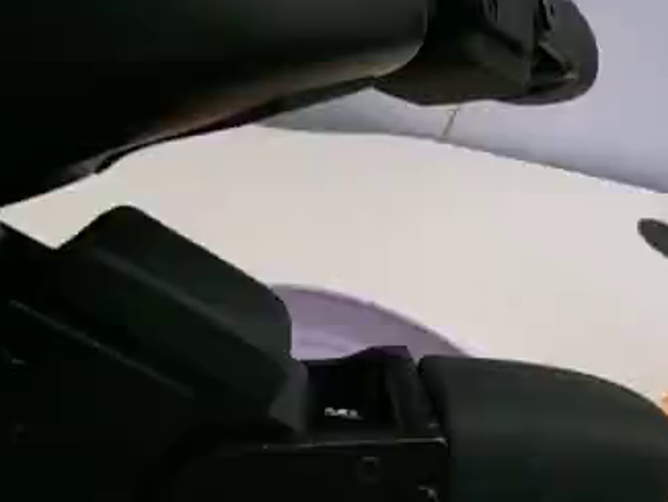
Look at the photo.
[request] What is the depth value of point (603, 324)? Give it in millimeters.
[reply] 467 millimeters
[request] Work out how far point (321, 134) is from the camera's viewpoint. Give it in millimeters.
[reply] 548 millimeters
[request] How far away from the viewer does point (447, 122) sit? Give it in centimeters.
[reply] 59.7 centimeters
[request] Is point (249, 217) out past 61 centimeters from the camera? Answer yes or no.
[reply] no
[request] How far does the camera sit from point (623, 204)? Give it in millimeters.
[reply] 620 millimeters
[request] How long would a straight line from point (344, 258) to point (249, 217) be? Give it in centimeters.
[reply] 5.5 centimeters
